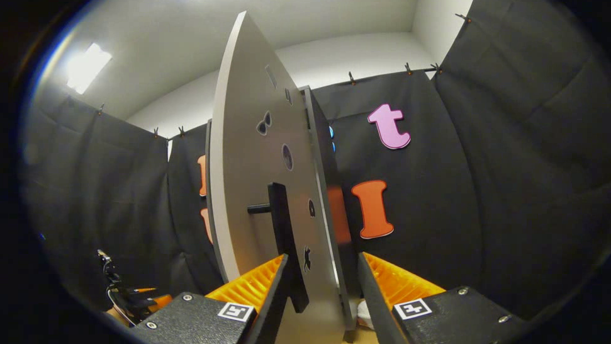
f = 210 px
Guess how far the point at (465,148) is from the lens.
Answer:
~854 millimeters
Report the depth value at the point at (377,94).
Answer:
~1137 millimeters
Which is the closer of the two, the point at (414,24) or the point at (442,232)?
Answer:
the point at (442,232)
